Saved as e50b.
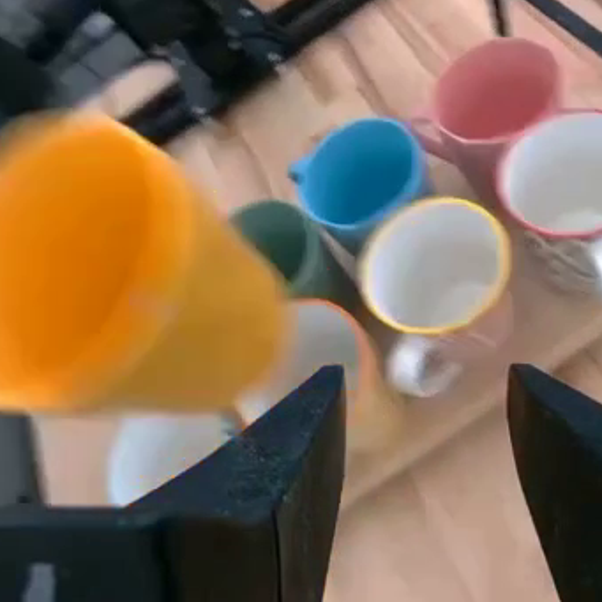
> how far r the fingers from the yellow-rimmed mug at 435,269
Around 25.9 cm to the yellow-rimmed mug at 435,269.
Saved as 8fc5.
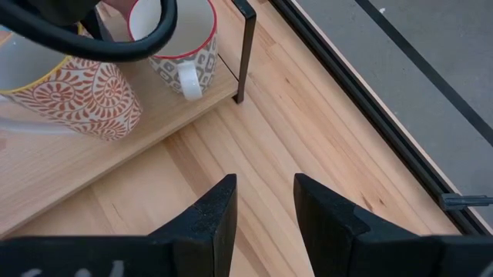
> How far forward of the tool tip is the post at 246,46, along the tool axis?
Roughly 16.9 cm ahead of the tips.
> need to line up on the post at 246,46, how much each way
Adjust 0.9 cm to the left and 5.6 cm up.
